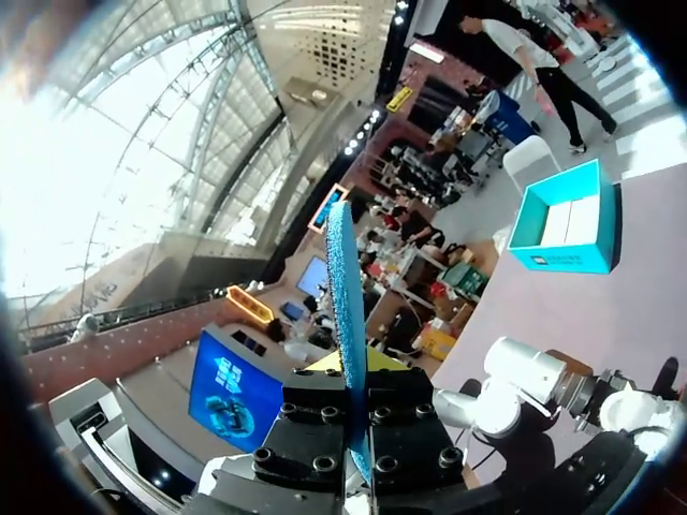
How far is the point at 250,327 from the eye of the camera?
433.0 cm

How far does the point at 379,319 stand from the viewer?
8.719ft

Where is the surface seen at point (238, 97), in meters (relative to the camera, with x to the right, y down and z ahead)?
(-2.698, -3.759, 3.514)

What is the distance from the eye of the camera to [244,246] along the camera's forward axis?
19.102 ft

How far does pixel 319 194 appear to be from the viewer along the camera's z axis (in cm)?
637.6

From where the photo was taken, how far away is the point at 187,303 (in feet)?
12.852

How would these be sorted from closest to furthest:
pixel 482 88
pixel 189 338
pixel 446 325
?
pixel 446 325
pixel 189 338
pixel 482 88

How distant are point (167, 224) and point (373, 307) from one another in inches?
172.59

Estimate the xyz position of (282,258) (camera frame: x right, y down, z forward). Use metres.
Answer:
(-2.297, -0.181, 6.591)

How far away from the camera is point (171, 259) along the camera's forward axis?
11.722 feet

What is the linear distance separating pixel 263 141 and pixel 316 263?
12.628ft

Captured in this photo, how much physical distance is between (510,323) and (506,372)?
357 millimetres

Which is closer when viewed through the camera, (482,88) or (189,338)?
(189,338)

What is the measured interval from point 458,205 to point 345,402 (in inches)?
178.87

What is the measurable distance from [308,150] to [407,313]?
17.514ft

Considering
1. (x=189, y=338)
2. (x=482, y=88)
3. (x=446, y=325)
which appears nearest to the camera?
(x=446, y=325)

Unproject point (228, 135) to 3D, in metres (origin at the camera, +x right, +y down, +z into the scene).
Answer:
(-2.998, -2.947, 3.944)

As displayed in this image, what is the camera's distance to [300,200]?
6443 mm

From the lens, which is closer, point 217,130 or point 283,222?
point 217,130

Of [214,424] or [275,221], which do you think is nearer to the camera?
[214,424]

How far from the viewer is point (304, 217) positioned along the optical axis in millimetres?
6488

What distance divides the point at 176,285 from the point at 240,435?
420.8cm

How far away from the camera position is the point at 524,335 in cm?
54.6
